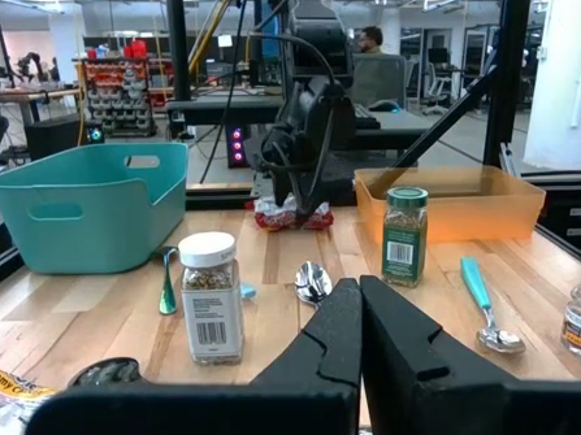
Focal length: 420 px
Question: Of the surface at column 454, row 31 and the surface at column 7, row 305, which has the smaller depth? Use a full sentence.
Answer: Looking at the surface at column 454, row 31 and the surface at column 7, row 305, the camera sits closer to the surface at column 7, row 305.

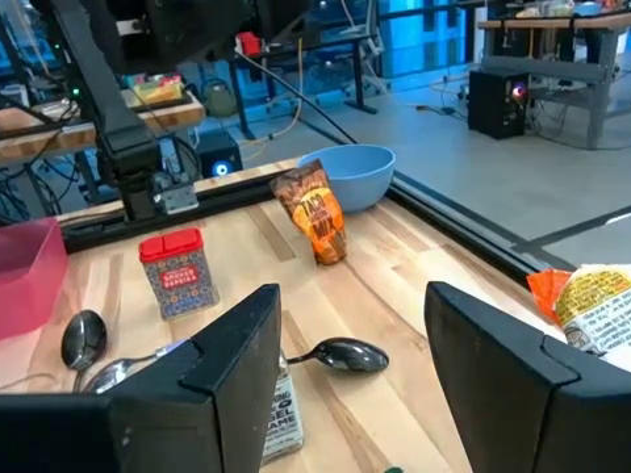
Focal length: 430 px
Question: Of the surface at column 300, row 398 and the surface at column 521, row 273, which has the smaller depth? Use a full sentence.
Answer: Looking at the surface at column 300, row 398 and the surface at column 521, row 273, the camera sits closer to the surface at column 300, row 398.

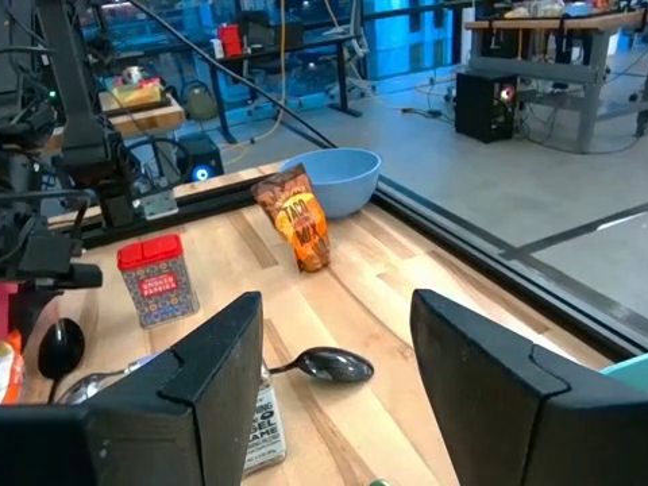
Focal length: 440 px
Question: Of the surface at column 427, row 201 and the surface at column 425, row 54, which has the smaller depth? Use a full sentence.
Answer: Looking at the surface at column 427, row 201 and the surface at column 425, row 54, the camera sits closer to the surface at column 427, row 201.

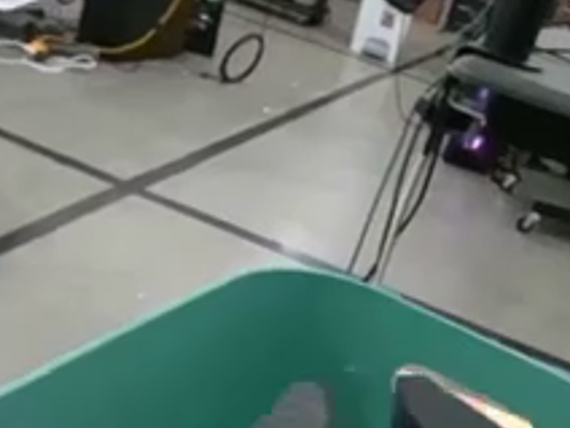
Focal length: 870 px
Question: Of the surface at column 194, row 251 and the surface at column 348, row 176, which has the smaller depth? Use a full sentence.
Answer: Looking at the surface at column 194, row 251 and the surface at column 348, row 176, the camera sits closer to the surface at column 194, row 251.

